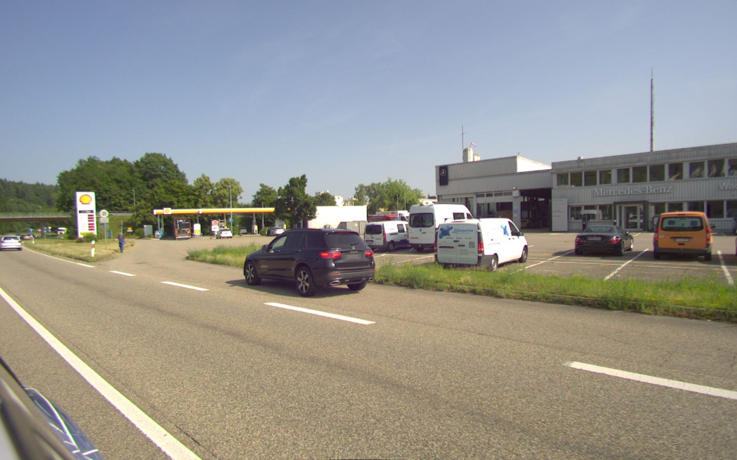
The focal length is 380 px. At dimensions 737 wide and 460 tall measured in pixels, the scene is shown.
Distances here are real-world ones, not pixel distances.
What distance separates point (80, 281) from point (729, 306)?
687 inches

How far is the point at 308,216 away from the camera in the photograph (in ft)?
203

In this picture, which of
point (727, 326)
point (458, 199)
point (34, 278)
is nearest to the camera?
point (727, 326)

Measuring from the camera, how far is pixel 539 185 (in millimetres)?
42513

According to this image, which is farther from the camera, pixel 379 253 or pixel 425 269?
pixel 425 269

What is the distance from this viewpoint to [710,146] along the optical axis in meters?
29.6

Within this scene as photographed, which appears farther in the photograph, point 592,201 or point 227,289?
point 592,201

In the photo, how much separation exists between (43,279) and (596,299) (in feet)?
58.3

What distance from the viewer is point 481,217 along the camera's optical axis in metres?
14.6

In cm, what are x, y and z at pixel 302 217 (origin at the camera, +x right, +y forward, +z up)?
(-1001, 6345, 180)

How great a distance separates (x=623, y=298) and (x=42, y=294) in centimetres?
1382

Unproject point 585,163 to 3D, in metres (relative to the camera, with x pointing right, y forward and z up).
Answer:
(20.48, 35.14, 5.85)

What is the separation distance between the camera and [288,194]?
205 feet

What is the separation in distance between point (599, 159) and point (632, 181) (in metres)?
5.70

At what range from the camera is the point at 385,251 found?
882cm

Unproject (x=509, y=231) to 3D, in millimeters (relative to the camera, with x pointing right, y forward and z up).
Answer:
(5475, 14269, -116)

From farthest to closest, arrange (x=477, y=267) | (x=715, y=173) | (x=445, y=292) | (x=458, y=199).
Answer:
(x=458, y=199)
(x=715, y=173)
(x=477, y=267)
(x=445, y=292)

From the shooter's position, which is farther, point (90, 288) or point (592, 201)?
point (592, 201)

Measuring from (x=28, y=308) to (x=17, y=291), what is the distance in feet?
13.1

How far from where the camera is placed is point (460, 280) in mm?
10574

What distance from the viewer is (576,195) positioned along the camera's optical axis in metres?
35.7

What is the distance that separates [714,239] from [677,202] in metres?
21.5

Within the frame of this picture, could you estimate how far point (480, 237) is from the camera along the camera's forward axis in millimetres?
12384
